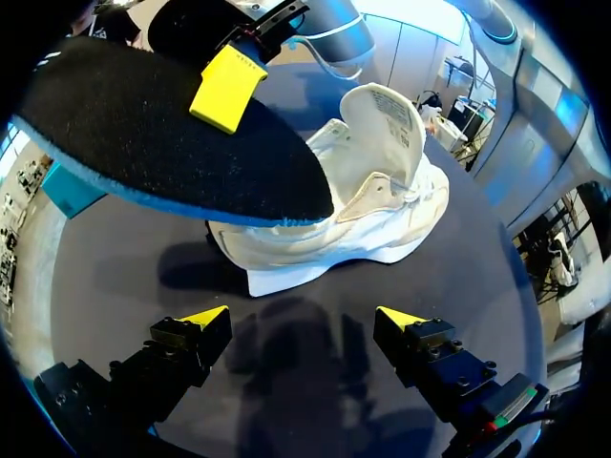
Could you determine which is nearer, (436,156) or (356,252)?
(356,252)

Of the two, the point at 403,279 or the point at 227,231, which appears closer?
the point at 227,231

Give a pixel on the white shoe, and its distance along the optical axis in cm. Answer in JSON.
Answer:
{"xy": [376, 214], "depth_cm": 13.9}

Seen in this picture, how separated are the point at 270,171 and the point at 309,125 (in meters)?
0.342

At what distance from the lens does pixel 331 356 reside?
0.544 feet

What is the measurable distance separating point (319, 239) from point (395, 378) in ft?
0.544

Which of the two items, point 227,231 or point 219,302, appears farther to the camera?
point 219,302

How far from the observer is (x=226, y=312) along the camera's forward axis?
98 mm

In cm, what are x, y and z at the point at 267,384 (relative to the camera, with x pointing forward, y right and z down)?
(14.9, -3.4, 14.2)

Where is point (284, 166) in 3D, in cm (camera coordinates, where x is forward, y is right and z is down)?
(8.7, -0.9, -3.0)

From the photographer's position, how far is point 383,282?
0.205 meters

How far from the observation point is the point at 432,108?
1654mm

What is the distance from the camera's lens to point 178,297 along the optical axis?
187mm

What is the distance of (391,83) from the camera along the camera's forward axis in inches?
70.47

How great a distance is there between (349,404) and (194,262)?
0.227m

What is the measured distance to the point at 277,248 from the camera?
0.136m

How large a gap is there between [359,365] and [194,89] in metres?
0.234

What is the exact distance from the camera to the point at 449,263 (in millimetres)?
215

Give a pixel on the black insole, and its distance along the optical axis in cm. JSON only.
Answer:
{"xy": [143, 134], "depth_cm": 3.8}
